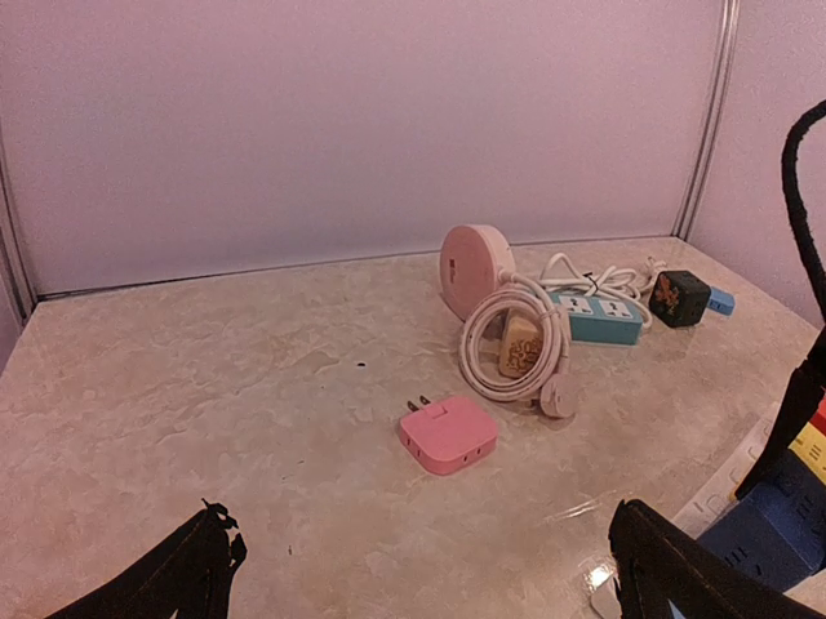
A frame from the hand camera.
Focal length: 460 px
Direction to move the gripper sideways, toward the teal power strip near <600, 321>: right.
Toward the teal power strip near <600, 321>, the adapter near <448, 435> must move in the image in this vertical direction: up.
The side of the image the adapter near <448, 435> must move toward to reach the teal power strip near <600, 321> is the right.
